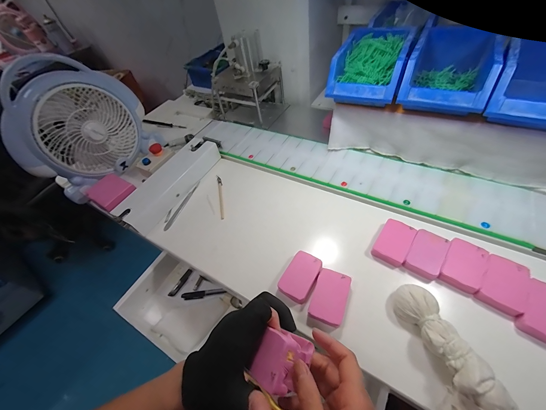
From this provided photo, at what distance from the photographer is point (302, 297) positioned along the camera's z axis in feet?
1.095

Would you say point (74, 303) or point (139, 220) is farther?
point (74, 303)

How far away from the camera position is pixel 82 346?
132.3 centimetres

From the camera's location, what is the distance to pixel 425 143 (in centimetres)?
45.0

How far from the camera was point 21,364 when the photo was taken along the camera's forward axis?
1.192 metres

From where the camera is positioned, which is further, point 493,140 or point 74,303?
point 74,303

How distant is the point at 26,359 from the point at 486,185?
79.14 inches

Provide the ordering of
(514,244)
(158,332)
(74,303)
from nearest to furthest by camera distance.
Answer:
1. (514,244)
2. (158,332)
3. (74,303)

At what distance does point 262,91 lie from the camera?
594 millimetres

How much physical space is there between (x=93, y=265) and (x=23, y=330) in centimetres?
40.5

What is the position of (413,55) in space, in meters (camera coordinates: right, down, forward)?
(0.236, -0.252, 0.393)

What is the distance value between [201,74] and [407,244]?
91.9 cm

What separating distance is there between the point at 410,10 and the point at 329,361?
0.649 meters

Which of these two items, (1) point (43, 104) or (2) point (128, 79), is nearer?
(1) point (43, 104)

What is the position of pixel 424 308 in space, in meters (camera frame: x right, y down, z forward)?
(0.191, 0.130, 0.293)

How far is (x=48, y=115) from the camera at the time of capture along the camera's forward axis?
452 mm

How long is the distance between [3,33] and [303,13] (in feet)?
6.282

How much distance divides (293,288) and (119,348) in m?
1.576

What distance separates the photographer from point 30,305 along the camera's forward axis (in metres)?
1.178

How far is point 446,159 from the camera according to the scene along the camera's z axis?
1.484 feet

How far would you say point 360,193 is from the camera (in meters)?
0.447

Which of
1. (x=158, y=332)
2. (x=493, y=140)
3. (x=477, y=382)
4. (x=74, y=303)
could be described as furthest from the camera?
(x=74, y=303)

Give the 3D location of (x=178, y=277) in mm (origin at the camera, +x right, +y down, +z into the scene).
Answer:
(-204, 157, 506)
